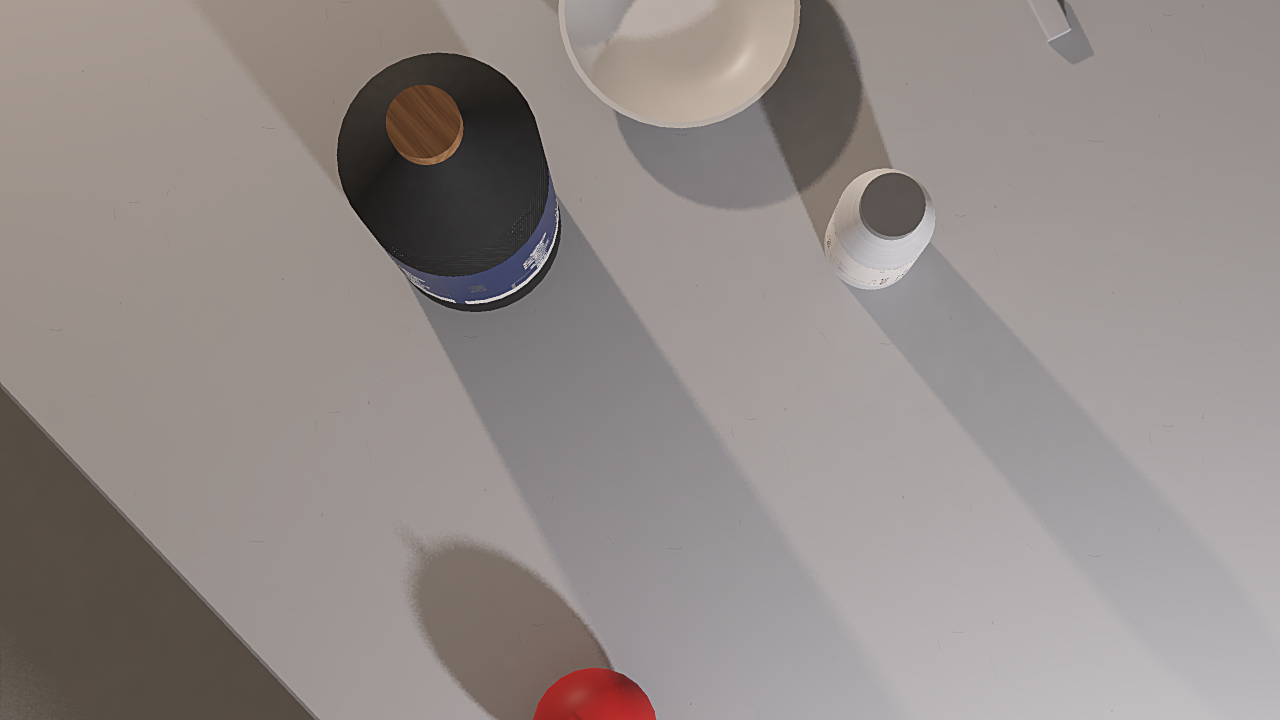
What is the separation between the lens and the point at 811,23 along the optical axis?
1.41 m

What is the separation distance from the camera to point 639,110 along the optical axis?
138.5cm

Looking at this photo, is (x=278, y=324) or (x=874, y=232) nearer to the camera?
(x=874, y=232)

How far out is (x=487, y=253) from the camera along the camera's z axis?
119.5 centimetres

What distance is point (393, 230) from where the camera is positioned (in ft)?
3.80

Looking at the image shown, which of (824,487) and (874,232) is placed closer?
(874,232)

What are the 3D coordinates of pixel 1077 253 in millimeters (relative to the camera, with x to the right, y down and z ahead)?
(224, -55, 1397)

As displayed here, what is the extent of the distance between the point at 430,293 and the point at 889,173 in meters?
0.24

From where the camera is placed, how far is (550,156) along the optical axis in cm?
140.4

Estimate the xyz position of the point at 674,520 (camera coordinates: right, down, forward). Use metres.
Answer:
(0.018, 0.082, 1.387)

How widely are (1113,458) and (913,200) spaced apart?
0.697 feet

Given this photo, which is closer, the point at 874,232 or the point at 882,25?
the point at 874,232

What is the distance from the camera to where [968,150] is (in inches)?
55.21

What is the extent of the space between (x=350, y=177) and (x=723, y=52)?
12.08 inches

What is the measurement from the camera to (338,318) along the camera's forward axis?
1397 millimetres

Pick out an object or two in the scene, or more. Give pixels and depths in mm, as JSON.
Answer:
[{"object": "bottle", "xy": [452, 180], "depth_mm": 1124}]

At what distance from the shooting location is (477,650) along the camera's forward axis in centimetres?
138.2

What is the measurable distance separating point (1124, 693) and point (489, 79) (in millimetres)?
476
